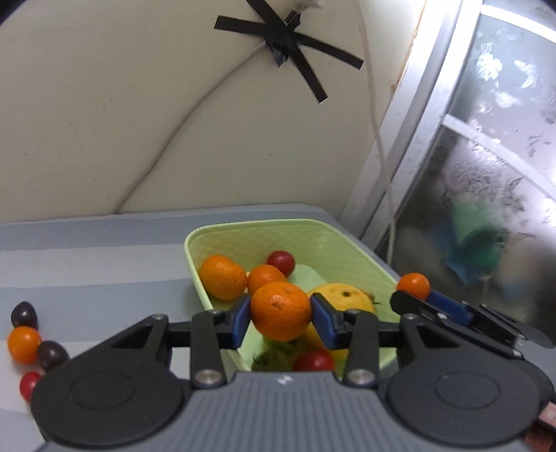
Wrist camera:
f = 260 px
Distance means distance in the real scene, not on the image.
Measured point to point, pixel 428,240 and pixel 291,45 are 40.1 cm apart.
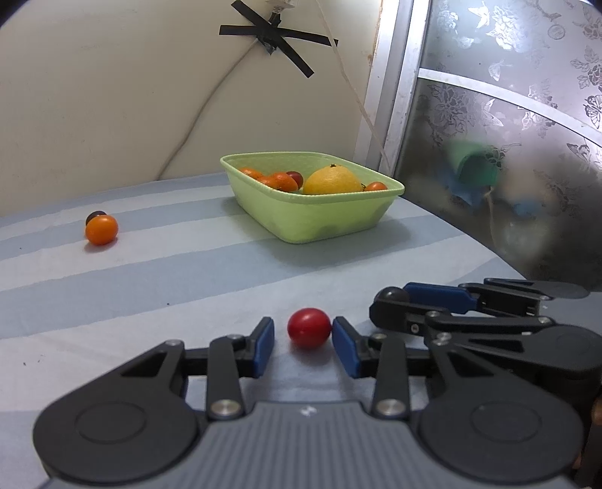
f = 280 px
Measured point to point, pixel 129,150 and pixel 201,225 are 23.2 cm apart.
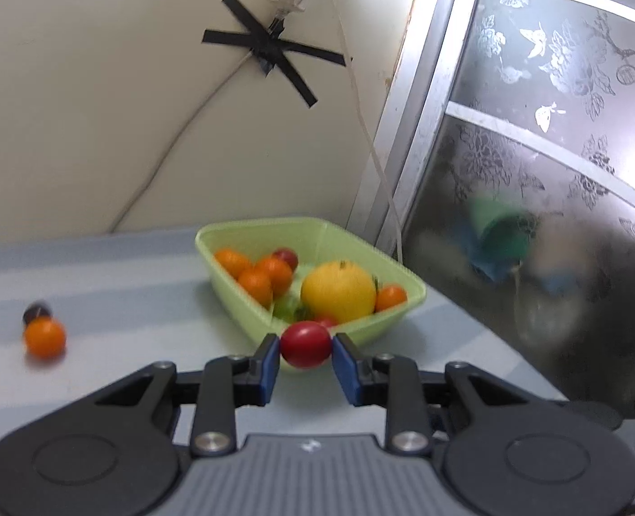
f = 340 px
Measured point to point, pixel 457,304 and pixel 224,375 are 53.3 cm apart.
